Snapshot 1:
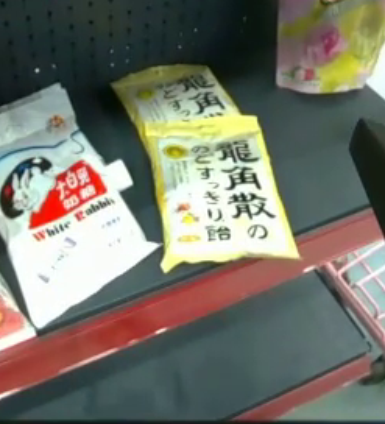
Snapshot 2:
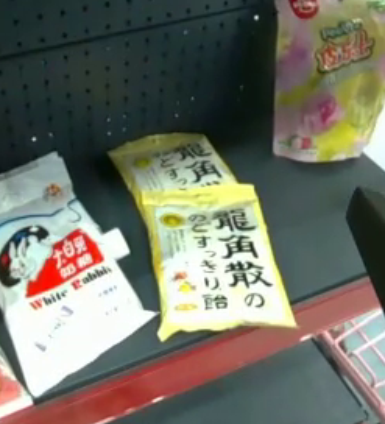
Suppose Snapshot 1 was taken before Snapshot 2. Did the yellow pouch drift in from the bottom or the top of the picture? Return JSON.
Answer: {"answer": "the top"}
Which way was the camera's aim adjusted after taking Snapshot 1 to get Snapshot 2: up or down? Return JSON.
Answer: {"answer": "up"}
